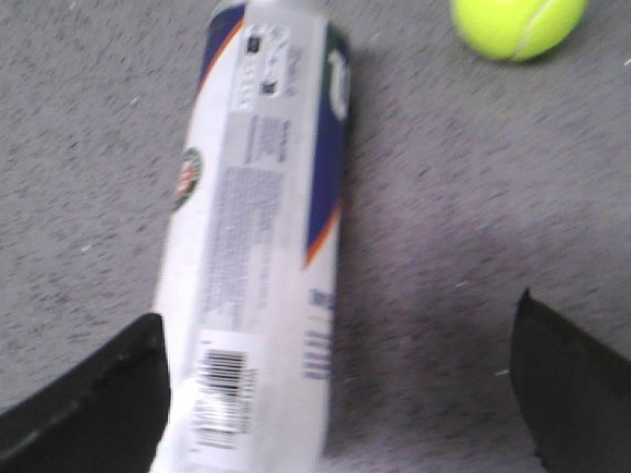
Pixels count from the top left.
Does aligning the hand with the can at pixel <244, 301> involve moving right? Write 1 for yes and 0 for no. 0
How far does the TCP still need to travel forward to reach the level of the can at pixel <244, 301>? 78 mm
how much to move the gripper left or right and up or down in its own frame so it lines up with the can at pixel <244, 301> left 36 mm, down 36 mm
